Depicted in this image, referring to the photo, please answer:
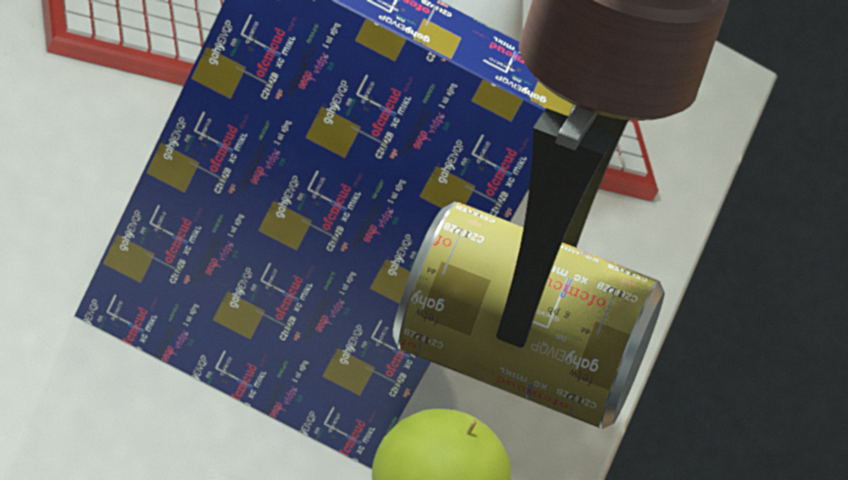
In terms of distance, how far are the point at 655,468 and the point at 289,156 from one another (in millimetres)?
1557

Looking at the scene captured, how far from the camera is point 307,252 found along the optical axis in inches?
76.13

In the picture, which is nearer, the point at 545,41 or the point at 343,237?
the point at 545,41

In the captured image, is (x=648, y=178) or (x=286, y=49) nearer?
(x=286, y=49)

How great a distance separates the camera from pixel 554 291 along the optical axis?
5.155ft

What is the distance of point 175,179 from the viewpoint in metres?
1.929

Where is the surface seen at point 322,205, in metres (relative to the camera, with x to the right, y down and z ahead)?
(-0.056, -0.019, 1.915)

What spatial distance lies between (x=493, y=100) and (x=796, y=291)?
1.934 m

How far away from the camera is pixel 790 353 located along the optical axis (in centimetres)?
365.3

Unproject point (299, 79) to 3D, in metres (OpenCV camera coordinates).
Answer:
(-0.068, -0.087, 1.875)

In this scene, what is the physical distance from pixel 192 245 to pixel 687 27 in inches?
21.05

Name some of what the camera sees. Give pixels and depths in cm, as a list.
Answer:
- can (566, 332): 156.7 cm

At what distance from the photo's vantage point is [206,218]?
1938mm

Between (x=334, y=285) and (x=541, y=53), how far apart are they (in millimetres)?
459

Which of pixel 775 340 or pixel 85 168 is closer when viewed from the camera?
pixel 85 168

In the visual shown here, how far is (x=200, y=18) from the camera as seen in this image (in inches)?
88.58

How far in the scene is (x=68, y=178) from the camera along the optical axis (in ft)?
6.865

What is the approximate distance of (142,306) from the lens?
1.981 metres
